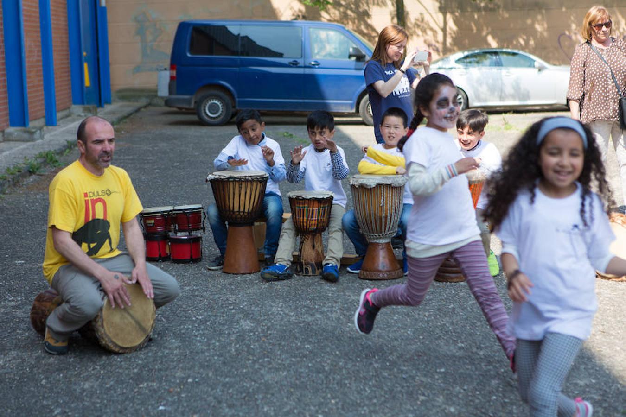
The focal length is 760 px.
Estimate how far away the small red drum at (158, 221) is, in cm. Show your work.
Edges: (139, 219), (171, 219)
Physical size ≈ 24.1 cm
Size in the image = 171 - 139 = 32 px
Depth = focal length * physical size / size in the image = 760 * 24.1 / 32 = 572.4 cm
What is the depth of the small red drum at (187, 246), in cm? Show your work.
Edges: (169, 248), (201, 248)
Physical size ≈ 24.4 cm
Size in the image = 201 - 169 = 32 px
Depth = focal length * physical size / size in the image = 760 * 24.4 / 32 = 579.5 cm
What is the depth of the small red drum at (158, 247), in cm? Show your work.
Edges: (157, 233), (157, 261)
Physical size ≈ 21.1 cm
Size in the image = 261 - 233 = 28 px
Depth = focal length * physical size / size in the image = 760 * 21.1 / 28 = 572.7 cm
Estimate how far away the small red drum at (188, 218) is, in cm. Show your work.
Edges: (170, 217), (205, 217)
Physical size ≈ 26.8 cm
Size in the image = 205 - 170 = 35 px
Depth = focal length * physical size / size in the image = 760 * 26.8 / 35 = 581.9 cm
